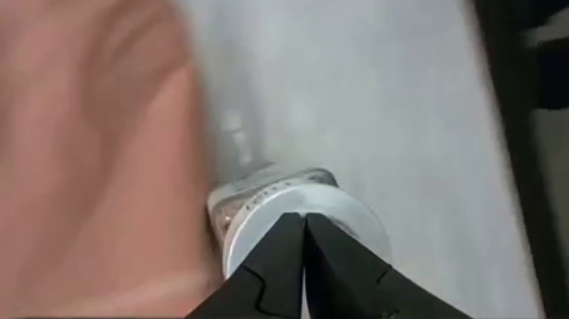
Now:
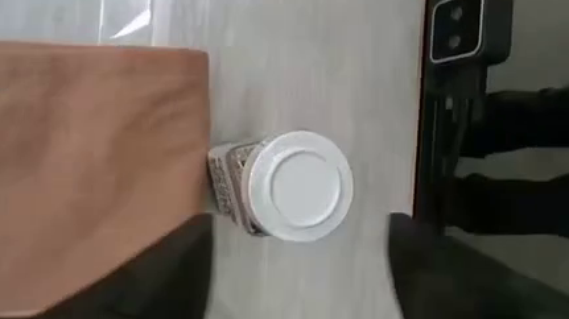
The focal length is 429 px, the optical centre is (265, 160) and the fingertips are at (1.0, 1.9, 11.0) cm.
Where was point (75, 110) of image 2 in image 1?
[22, 70]
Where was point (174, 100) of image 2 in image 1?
[128, 14]
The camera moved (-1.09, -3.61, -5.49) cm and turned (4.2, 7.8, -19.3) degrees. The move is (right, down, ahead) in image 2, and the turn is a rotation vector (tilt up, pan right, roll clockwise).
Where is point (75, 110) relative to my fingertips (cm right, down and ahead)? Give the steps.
Match in image 1: (22, 70)
Lens distortion: small
With the camera's turn undone = (22, 70) rotated by (-4.2, -7.8, 19.3) degrees = (-12, 6)
Disparity in y = 6 - 110 = -104 px
Pixels from centre = 6 - 160 = -154 px
Depth = (focal length · move down - pixels from centre · move ahead) / disparity = (429 · (-3.61) - (-154) · (-5.49)) / (-104) = (-1548.69 - 845.46) / (-104) = -2394.15 / (-104) = 23.0 cm
Right of the camera = (x - centre x) · depth / focal length = (75 - 265) · 23.0 / 429 = -10.2 cm
Down from the camera = (y - centre y) · depth / focal length = (110 - 160) · 23.0 / 429 = -2.7 cm
Offset = (right, down, depth) - fingertips = (-10.2, -2.7, 23.0) - (1.0, 1.9, 11.0) = (-11.2, -4.6, 12.0) cm
Is that point where the fingertips would close? no
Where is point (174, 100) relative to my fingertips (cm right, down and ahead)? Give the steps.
Match in image 1: (128, 14)
Lens distortion: small
With the camera's turn undone = (128, 14) rotated by (-4.2, -7.8, 19.3) degrees = (119, -5)
Disparity in y = -5 - 100 = -105 px
Pixels from centre = -5 - 160 = -165 px
Depth = (focal length · move down - pixels from centre · move ahead) / disparity = (429 · (-3.61) - (-165) · (-5.49)) / (-105) = (-1548.69 - 905.85) / (-105) = -2454.54 / (-105) = 23.4 cm
Right of the camera = (x - centre x) · depth / focal length = (174 - 265) · 23.4 / 429 = -5.0 cm
Down from the camera = (y - centre y) · depth / focal length = (100 - 160) · 23.4 / 429 = -3.3 cm
Offset = (right, down, depth) - fingertips = (-5.0, -3.3, 23.4) - (1.0, 1.9, 11.0) = (-6.0, -5.2, 12.4) cm
Is that point where the fingertips would close? no
